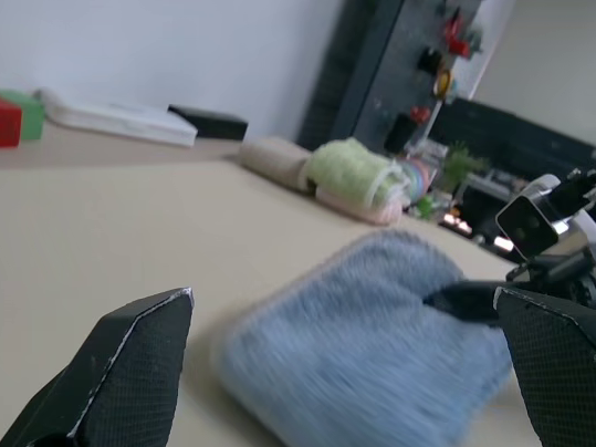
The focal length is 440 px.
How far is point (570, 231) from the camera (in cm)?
28.2
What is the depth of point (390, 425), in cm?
18.3
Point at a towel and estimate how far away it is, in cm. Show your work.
Position in the image: (368, 380)
Endpoints: (294, 285), (463, 438)
Span in the image = √((463 − 294)² + (438 − 285)²) = 228 px
Actual span ≈ 11.3 cm
Distance = focal length × actual span / span in the image = 440 × 11.3 / 228 = 21.8 cm
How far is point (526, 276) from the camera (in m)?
0.275
